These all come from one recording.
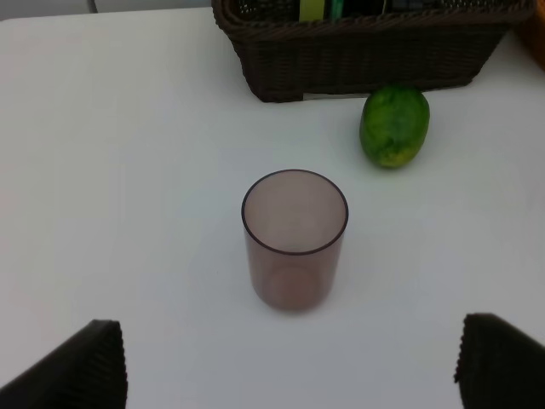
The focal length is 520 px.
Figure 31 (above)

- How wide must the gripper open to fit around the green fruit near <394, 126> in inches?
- 2.3in
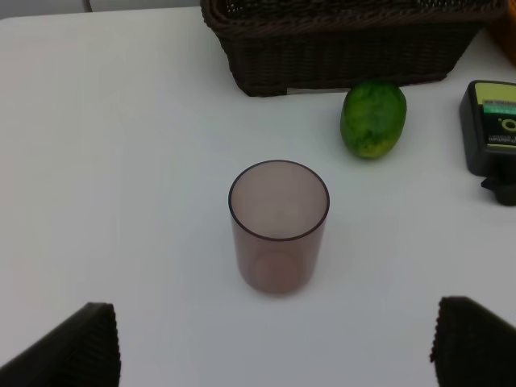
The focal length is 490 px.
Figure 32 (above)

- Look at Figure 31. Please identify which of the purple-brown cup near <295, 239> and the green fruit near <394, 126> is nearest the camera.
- the purple-brown cup
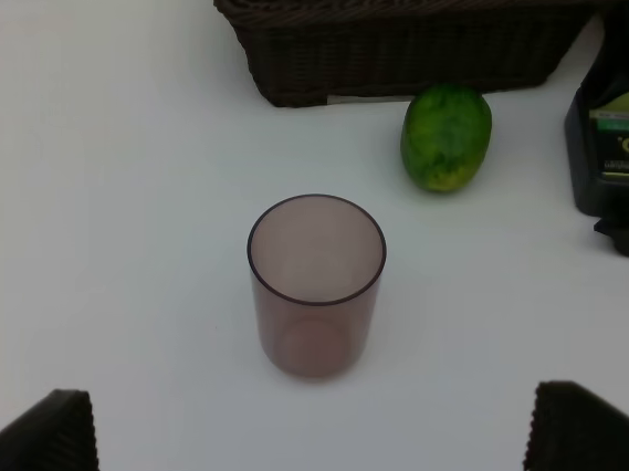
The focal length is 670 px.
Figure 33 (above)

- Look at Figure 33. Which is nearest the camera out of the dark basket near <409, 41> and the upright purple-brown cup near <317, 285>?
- the upright purple-brown cup
